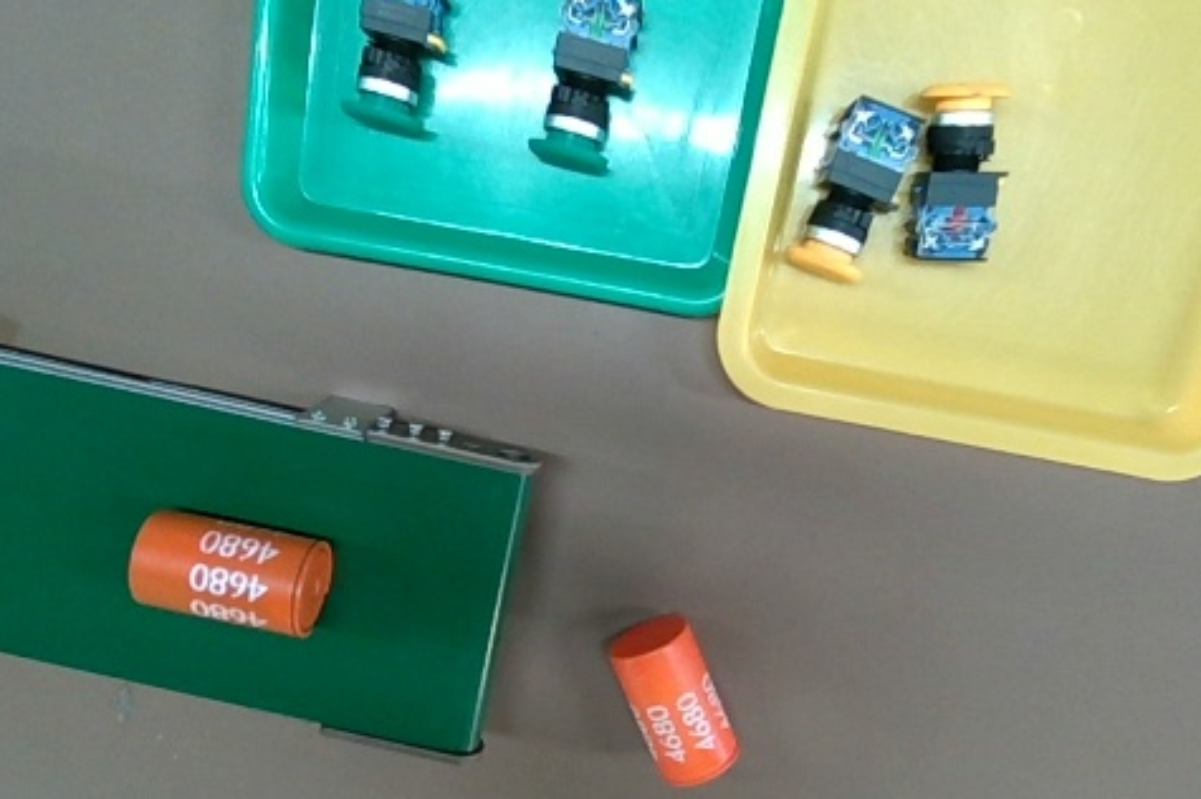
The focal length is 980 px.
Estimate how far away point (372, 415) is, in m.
0.492
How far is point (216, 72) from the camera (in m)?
0.481
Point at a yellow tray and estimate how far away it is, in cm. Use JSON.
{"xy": [1182, 39], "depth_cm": 44.9}
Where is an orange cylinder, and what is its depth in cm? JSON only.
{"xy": [213, 570], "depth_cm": 44.7}
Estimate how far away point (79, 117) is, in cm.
49.1
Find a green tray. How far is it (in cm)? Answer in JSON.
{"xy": [461, 203], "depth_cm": 49.0}
